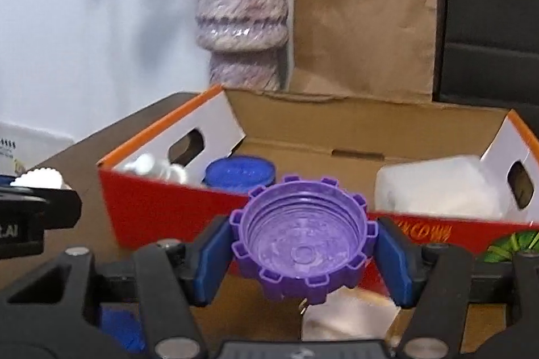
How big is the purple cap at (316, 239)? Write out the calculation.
True size: about 4.4 cm
Opposite edges: (233, 235), (373, 243)
Size in the image = sqrt((373 - 233)^2 + (243 - 235)^2) = 140 px
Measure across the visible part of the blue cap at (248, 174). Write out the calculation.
True size: about 6.6 cm
Opposite edges: (205, 174), (275, 174)
Size in the image = 275 - 205 = 70 px
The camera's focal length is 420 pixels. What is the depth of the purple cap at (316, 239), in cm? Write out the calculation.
Distance from the camera = focal length * true size / size in the image = 420 * 4.4 / 140 = 13.2 cm
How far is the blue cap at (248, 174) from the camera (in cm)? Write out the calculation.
Distance from the camera = focal length * true size / size in the image = 420 * 6.6 / 70 = 39.6 cm
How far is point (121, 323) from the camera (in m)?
0.20
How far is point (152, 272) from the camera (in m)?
0.08
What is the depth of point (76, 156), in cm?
44.8
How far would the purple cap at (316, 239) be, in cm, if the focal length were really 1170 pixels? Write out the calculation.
Distance from the camera = focal length * true size / size in the image = 1170 * 4.4 / 140 = 36.8 cm
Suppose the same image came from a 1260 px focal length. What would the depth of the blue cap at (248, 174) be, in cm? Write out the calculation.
Distance from the camera = focal length * true size / size in the image = 1260 * 6.6 / 70 = 118.8 cm
